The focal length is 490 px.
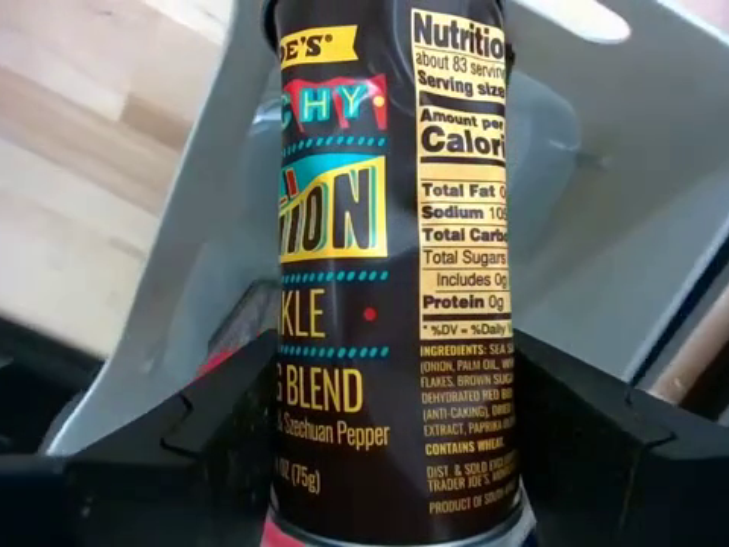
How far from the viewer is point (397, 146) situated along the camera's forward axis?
0.253 feet

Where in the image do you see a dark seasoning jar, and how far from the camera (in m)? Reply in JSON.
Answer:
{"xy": [391, 260], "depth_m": 0.076}

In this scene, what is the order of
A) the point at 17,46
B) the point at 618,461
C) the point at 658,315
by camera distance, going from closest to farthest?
1. the point at 618,461
2. the point at 658,315
3. the point at 17,46

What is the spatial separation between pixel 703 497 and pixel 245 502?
0.194ft

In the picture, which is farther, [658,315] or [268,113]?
[268,113]

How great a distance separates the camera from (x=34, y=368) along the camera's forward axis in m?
0.213

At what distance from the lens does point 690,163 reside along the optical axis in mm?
142

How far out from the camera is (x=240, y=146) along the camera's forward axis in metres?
0.185

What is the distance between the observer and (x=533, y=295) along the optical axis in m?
0.199

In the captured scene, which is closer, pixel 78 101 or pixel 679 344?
pixel 78 101

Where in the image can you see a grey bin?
[658, 137]

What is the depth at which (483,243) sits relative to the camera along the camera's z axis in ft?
0.266

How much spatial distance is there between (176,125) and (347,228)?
14.2 centimetres

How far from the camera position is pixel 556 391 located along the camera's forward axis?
7.8 cm

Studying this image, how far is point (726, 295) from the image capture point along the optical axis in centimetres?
22.1

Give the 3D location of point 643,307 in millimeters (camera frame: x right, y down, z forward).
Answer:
(77, 9, 139)

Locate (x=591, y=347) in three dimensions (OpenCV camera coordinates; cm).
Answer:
(7.0, 2.3, 15.4)

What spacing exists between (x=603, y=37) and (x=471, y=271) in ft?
0.336
